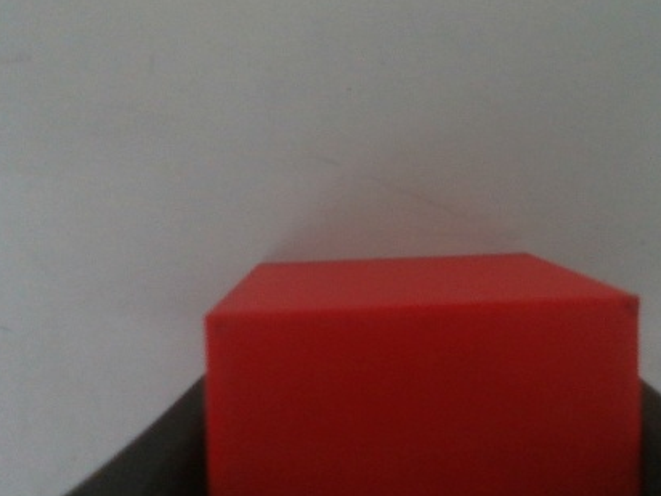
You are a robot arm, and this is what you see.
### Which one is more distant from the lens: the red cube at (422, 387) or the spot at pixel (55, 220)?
spot at pixel (55, 220)

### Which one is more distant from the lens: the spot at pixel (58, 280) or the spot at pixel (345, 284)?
spot at pixel (58, 280)

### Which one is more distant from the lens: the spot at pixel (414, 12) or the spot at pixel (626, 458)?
spot at pixel (414, 12)

